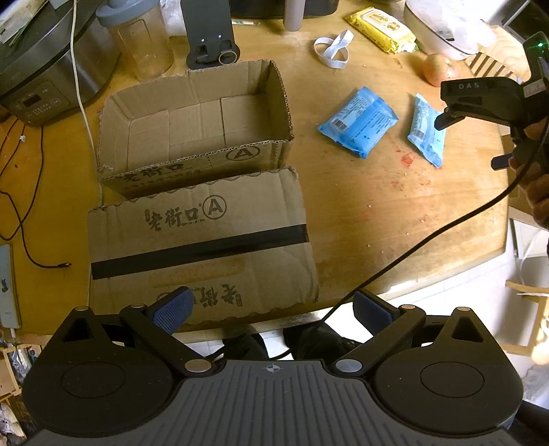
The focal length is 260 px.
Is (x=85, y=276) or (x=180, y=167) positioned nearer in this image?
(x=180, y=167)

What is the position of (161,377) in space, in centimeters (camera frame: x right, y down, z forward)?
(-2.8, 3.7, 5.2)

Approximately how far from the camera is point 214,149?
31.3 cm

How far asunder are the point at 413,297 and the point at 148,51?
1.264m

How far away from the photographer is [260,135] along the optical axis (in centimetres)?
31.8

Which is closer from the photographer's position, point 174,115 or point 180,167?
point 180,167

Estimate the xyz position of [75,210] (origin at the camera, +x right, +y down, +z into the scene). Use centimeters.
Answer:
(-28.8, -3.0, 29.2)

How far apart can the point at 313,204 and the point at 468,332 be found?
257 mm

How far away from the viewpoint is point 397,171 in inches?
13.08

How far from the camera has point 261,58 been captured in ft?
1.132

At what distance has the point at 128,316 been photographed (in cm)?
8.3

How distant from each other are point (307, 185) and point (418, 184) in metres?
0.175

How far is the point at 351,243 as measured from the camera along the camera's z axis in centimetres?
31.3

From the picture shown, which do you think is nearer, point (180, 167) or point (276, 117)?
point (180, 167)

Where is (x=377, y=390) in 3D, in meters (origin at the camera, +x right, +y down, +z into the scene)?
(0.025, 0.038, 0.048)

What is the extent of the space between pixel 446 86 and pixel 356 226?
0.670 ft

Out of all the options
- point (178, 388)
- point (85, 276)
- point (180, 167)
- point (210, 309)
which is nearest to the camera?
point (178, 388)

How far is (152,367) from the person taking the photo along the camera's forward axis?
0.055 m

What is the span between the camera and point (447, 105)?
173mm

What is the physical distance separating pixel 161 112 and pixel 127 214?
18.4 centimetres

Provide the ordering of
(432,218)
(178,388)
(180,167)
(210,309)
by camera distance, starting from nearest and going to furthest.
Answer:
(178,388)
(210,309)
(180,167)
(432,218)

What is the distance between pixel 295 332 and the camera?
2.680ft

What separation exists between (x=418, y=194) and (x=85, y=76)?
52.1 cm
